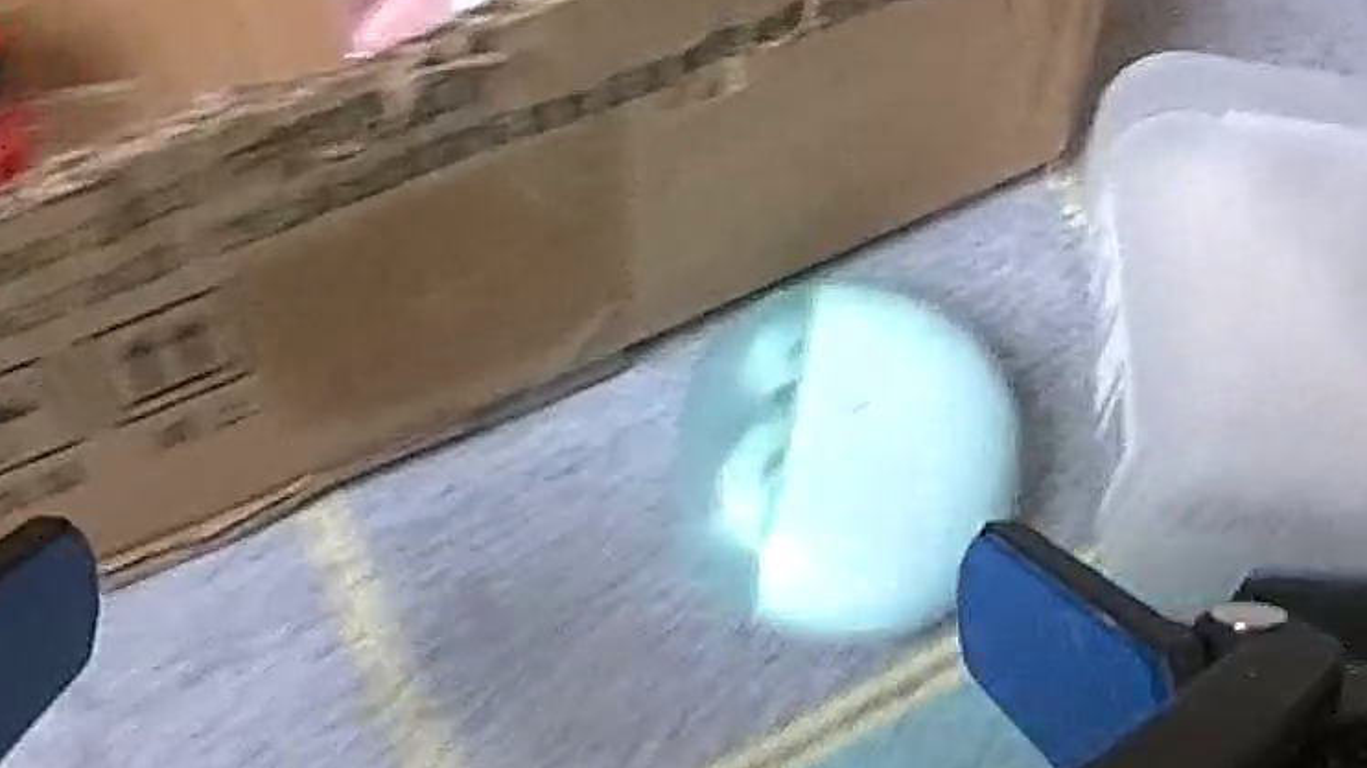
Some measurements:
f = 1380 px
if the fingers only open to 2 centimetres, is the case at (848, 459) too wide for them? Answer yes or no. Yes.
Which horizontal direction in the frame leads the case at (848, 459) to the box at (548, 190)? Left.
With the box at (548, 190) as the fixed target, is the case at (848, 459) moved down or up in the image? Up.
